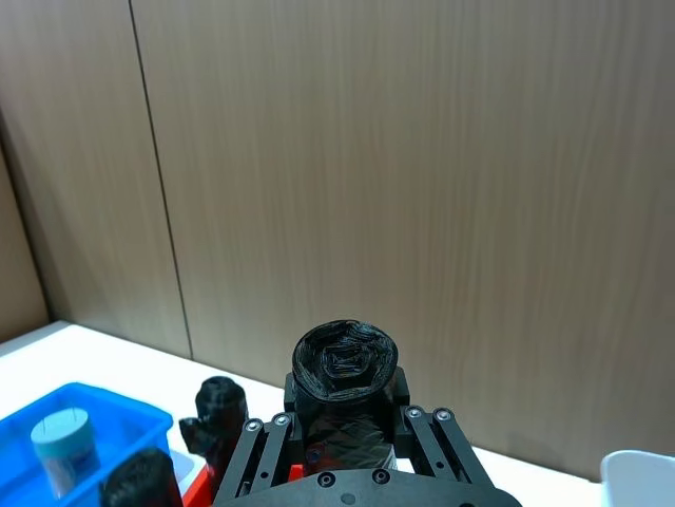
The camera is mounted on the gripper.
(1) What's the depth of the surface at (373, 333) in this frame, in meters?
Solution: I'd say 0.149 meters.
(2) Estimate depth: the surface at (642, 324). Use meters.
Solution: The camera is 0.362 meters from the surface at (642, 324).
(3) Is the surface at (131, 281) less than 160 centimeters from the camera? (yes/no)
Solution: yes
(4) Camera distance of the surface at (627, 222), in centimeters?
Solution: That's 34.6 centimeters.
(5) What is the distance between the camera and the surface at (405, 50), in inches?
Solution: I'd say 15.4 inches.
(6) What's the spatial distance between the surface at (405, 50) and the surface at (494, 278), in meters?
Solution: roughly 0.237 meters
